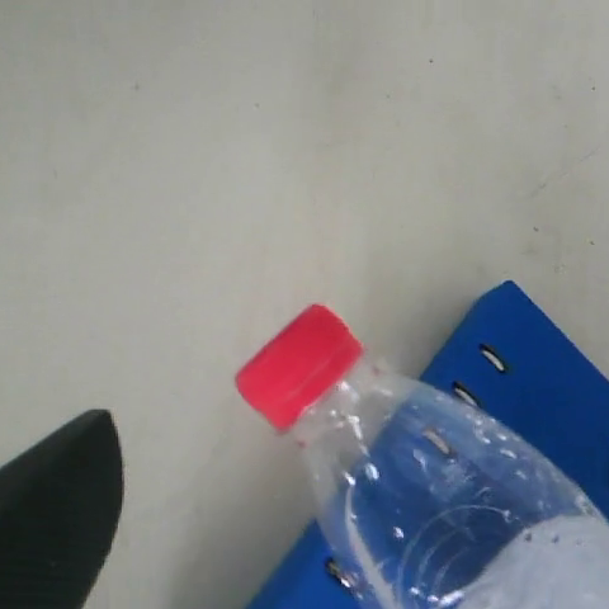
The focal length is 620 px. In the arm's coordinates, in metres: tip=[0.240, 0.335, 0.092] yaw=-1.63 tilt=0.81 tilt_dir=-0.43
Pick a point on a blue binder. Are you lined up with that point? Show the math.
Blue binder: pixel (538, 381)
Where the gripper would land if lowered vertically: (305, 464)
Offset right in the image ≈ 0.098 m
Offset up in the image ≈ 0.037 m
Image right, in the arm's axes = (cos(yaw), sin(yaw)) = (cos(-1.63), sin(-1.63)) = (-0.059, -0.998)
Image up, in the arm's axes = (-sin(yaw), cos(yaw)) = (0.998, -0.059)
Move = offset right × image right + offset up × image up = 0.098 × (-0.059, -0.998) + 0.037 × (0.998, -0.059) = (0.031, -0.100) m
Goal = tip + move = (0.240, 0.335) + (0.031, -0.100) = (0.271, 0.235) m
Distance to move = √(0.031² + (-0.100)²) = 0.105 m
Lined up (within 0.02 m)? 0.105 ≥ 0.02, so no
